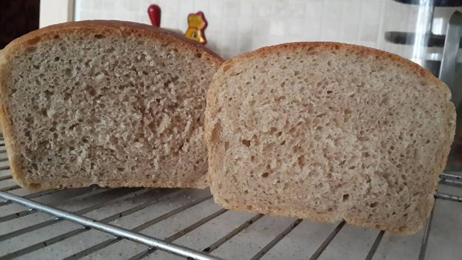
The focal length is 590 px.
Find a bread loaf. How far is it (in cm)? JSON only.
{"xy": [329, 136], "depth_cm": 27.5}
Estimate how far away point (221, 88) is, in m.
0.281
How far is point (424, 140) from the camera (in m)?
0.270
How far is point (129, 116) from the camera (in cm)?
30.3
